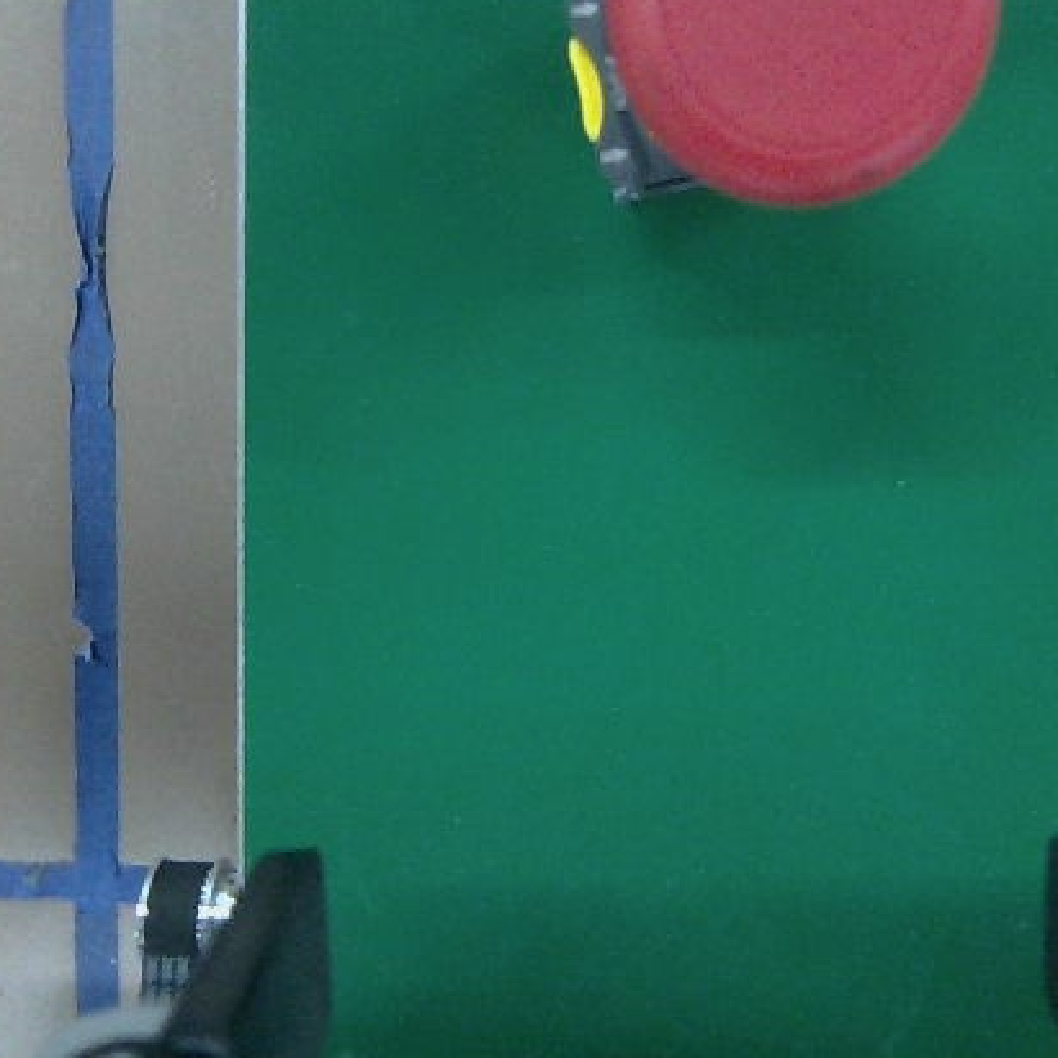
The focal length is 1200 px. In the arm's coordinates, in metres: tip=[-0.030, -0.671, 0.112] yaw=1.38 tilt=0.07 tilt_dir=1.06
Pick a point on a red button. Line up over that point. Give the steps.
Red button: at (807, 3)
Spot straight below the gripper: (644, 748)
Gap right in the image ≈ 0.014 m
Gap up in the image ≈ 0.108 m
Image right, in the arm's axes = (cos(yaw), sin(yaw)) = (cos(1.38), sin(1.38)) = (0.190, 0.982)
Image up, in the arm's axes = (-sin(yaw), cos(yaw)) = (-0.982, 0.190)
Move = gap right × image right + gap up × image up = 0.014 × (0.190, 0.982) + 0.108 × (-0.982, 0.190) = (-0.103, 0.034) m
New position = tip + move = (-0.030, -0.671) + (-0.103, 0.034) = (-0.133, -0.637) m
Length of the move = √((-0.103)² + 0.034²) = 0.108 m
Already lined up (within 0.02 m)? 0.108 ≥ 0.02, so no
